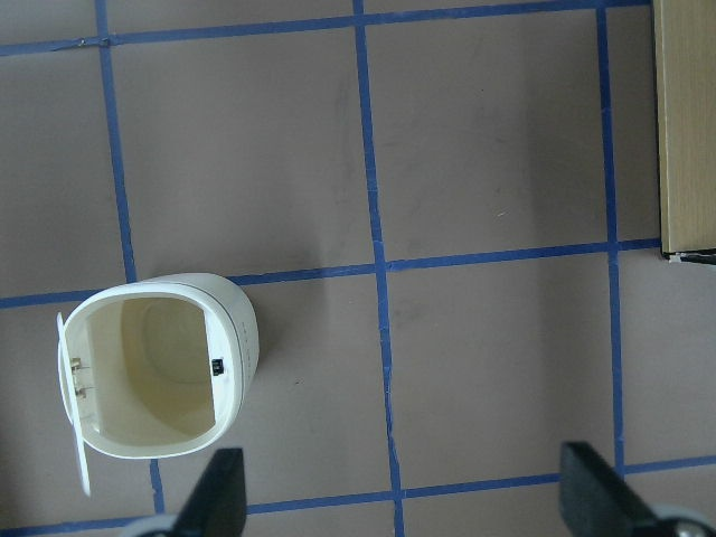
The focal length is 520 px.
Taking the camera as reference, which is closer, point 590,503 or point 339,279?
point 590,503

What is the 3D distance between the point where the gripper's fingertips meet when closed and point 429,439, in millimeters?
398

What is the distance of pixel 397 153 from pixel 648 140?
25.2cm

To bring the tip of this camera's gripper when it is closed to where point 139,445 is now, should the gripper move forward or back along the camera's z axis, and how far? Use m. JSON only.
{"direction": "forward", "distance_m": 0.226}

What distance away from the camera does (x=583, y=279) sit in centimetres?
52.6

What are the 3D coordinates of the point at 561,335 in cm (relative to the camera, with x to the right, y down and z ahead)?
(20.1, 7.2, 53.1)

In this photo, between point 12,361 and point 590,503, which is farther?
point 12,361

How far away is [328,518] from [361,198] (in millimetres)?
333

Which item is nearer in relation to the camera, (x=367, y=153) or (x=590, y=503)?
(x=590, y=503)

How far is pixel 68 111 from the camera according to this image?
484 millimetres

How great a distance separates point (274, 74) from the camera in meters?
0.492

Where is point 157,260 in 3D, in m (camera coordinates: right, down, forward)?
(-0.202, -0.005, 0.503)

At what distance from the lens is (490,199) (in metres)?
0.514

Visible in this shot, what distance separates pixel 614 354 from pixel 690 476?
0.164 m

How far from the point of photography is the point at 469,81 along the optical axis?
0.501 m

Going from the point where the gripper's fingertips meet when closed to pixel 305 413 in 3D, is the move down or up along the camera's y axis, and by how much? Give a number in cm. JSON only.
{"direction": "down", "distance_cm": 9.1}

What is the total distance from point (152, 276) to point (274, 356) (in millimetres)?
142

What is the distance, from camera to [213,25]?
48.5cm

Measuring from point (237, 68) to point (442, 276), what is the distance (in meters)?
0.282

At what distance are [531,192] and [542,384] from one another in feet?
0.646

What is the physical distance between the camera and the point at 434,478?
53.9cm

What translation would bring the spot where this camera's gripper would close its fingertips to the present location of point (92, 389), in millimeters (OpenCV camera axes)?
(-214, 33, 224)

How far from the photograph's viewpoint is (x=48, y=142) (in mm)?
484

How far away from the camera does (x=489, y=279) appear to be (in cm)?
52.2

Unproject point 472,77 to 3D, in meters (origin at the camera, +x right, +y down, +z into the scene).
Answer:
(0.105, -0.182, 0.501)
